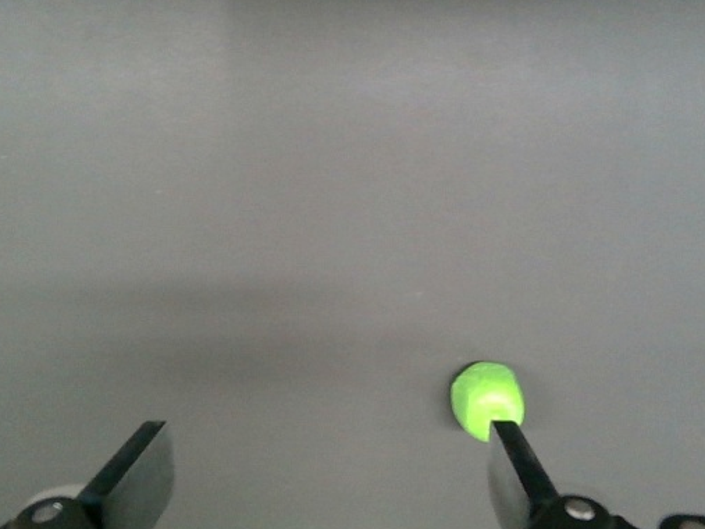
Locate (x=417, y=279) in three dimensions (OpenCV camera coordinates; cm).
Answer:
(6.9, 1.5, 56.9)

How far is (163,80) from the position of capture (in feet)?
1.735

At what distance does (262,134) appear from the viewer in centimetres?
53.9

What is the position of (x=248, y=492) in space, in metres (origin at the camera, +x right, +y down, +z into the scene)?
(-0.121, 0.262, 0.626)

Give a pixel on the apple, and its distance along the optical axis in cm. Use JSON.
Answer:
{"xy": [487, 398], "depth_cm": 52.7}

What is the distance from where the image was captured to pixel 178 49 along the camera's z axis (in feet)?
1.714

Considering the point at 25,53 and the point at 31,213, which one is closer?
the point at 25,53

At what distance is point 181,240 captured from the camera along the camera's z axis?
0.563m

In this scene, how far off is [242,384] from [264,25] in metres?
0.376

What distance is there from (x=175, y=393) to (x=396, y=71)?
41.7 cm

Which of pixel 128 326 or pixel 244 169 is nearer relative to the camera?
pixel 244 169

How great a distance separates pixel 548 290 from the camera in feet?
1.868

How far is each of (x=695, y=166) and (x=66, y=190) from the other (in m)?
0.647

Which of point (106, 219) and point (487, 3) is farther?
point (106, 219)

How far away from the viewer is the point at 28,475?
625mm

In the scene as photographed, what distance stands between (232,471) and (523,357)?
35.2 cm

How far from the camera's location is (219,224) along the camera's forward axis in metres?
0.560

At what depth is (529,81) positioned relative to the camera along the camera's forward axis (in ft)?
1.720
